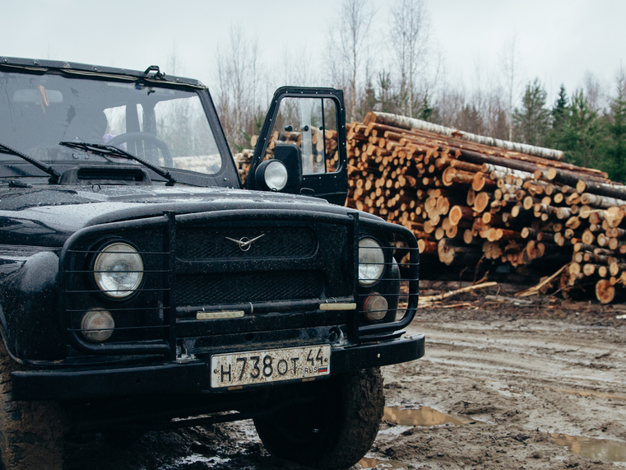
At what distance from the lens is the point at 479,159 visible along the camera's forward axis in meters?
13.1

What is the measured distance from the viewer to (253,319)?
3.22m

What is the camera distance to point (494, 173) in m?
12.4

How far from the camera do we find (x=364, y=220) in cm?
363

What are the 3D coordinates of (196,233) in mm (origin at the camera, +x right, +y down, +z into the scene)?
(-453, -6, 3165)

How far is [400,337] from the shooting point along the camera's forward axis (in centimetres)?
376

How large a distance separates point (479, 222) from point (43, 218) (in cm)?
1004

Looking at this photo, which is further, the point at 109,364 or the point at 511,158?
the point at 511,158

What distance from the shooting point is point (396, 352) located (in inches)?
143

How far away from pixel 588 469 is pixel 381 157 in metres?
10.5

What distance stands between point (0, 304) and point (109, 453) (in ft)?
5.99

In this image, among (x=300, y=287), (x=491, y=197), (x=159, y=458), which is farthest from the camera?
(x=491, y=197)

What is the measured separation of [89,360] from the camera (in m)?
2.90

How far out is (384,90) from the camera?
35.2m

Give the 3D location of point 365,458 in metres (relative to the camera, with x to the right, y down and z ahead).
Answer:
(0.29, 1.23, 4.47)

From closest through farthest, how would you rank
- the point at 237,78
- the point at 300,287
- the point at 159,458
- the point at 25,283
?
the point at 25,283, the point at 300,287, the point at 159,458, the point at 237,78

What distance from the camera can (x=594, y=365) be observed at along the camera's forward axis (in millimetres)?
7153

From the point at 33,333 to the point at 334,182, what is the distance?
2402mm

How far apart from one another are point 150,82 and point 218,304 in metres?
1.97

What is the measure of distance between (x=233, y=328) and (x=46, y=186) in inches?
48.4

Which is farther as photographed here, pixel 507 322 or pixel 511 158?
pixel 511 158

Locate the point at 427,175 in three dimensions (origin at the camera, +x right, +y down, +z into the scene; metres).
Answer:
(1.88, -0.97, 13.37)

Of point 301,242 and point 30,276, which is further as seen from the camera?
point 301,242
